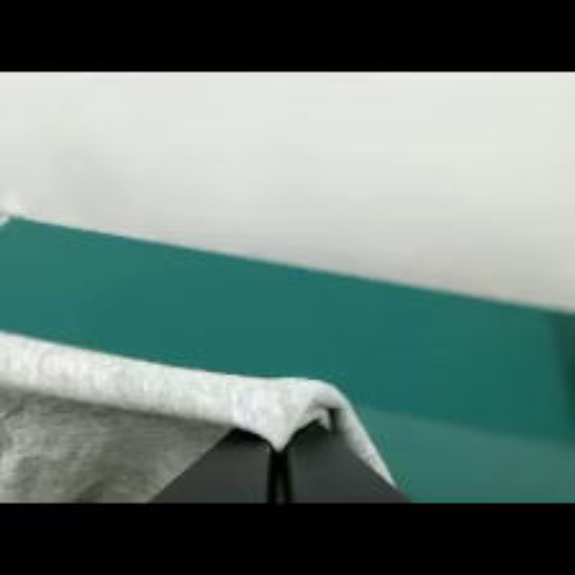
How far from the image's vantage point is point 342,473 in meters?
0.113

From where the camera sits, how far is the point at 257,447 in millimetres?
127

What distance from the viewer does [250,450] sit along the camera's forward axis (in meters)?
0.125

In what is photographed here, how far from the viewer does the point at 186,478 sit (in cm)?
11.2

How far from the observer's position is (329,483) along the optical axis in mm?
109
